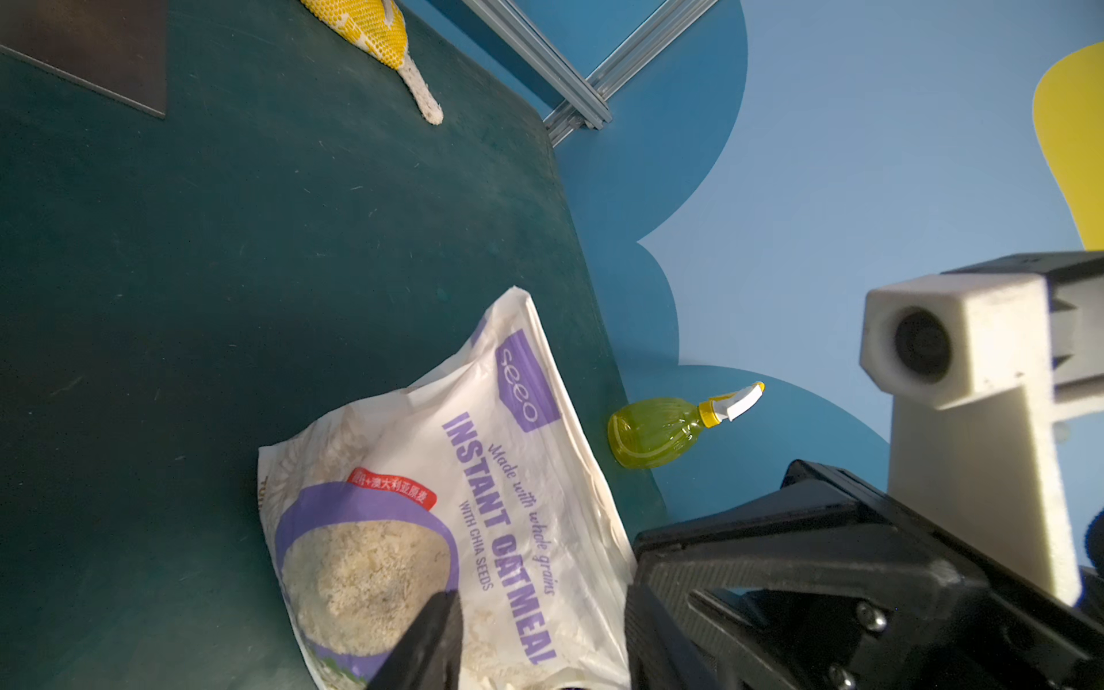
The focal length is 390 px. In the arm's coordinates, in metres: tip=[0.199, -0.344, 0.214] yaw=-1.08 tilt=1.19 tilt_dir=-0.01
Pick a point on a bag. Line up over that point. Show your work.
Bag: pixel (439, 487)
Going straight down, the gripper lands at: (334, 592)
Offset right in the picture ≈ 0.002 m
Offset up in the picture ≈ 0.032 m
Picture right, in the arm's axes = (cos(yaw), sin(yaw)) = (cos(-1.08), sin(-1.08)) = (0.471, -0.882)
Picture up, in the arm's axes = (-sin(yaw), cos(yaw)) = (0.882, 0.471)
Move = offset right × picture right + offset up × picture up = 0.002 × (0.471, -0.882) + 0.032 × (0.882, 0.471) = (0.029, 0.013) m
Target = tip + move = (0.199, -0.344) + (0.029, 0.013) = (0.228, -0.331) m
Length of the move = √(0.029² + 0.013²) = 0.032 m
Lined up already (within 0.02 m)? 0.032 ≥ 0.02, so no
